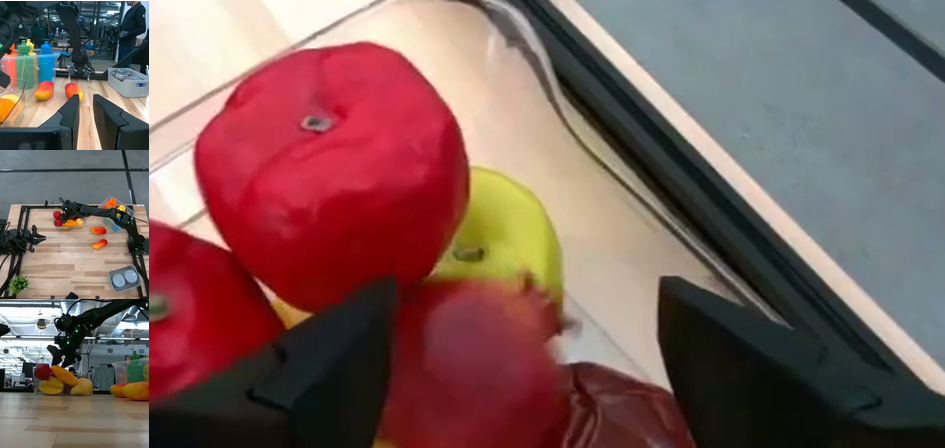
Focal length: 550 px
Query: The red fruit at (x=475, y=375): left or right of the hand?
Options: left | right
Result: left
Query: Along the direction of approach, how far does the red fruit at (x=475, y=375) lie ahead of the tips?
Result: 0.4 inches.
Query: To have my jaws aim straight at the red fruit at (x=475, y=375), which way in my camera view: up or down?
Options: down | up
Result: down
